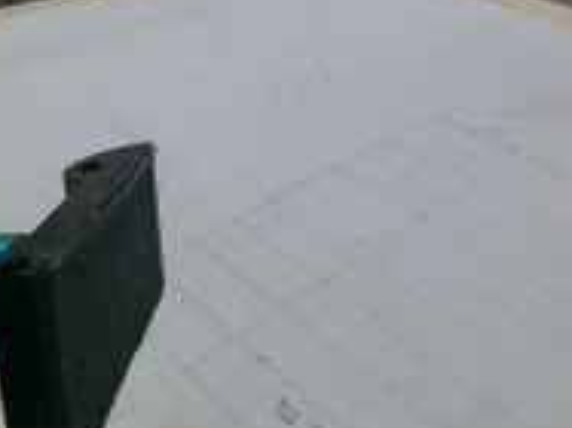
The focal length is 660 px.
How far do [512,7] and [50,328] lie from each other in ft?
1.832

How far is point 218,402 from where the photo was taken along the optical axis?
0.645 ft

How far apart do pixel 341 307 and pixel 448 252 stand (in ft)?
0.175

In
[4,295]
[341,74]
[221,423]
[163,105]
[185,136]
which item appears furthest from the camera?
[341,74]

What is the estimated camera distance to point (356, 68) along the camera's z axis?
1.286 ft

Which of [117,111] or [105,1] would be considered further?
[105,1]

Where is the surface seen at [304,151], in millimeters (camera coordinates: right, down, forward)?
(9, -30, 310)

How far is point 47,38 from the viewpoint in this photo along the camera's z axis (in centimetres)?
40.5

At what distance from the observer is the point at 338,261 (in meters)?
0.248

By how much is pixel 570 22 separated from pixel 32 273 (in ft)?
1.797

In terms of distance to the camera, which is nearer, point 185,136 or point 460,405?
point 460,405

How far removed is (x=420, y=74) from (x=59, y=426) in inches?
13.80

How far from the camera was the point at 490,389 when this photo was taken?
0.666 ft

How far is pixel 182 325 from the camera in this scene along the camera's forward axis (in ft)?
0.721

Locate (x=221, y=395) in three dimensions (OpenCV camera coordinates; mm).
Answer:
(-18, 52, 199)

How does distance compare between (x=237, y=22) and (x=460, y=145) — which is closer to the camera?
(x=460, y=145)

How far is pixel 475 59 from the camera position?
1.363 feet

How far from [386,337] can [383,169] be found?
0.338 ft

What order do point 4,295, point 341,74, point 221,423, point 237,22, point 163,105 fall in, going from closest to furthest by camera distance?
1. point 4,295
2. point 221,423
3. point 163,105
4. point 341,74
5. point 237,22

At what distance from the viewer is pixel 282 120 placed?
333mm

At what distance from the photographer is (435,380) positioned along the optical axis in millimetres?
205

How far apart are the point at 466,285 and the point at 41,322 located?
195mm

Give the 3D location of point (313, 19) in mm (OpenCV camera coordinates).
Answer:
(20, -137, 457)
